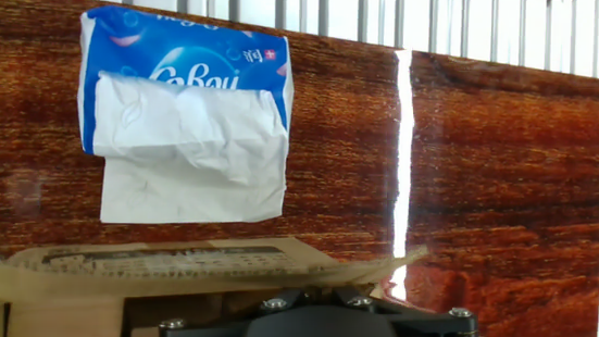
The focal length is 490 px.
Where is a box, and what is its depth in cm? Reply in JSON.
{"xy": [108, 313], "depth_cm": 30.5}
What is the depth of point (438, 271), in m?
0.502
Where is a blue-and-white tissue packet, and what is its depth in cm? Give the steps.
Location: (185, 87)
Edges: (79, 114), (289, 114)
Apparent size = 289 - 79 = 210 px
Real size ≈ 14.3 cm
Depth = focal length × real size / apparent size = 490 × 14.3 / 210 = 33.4 cm
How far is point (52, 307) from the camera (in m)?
0.292
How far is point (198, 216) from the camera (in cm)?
39.2
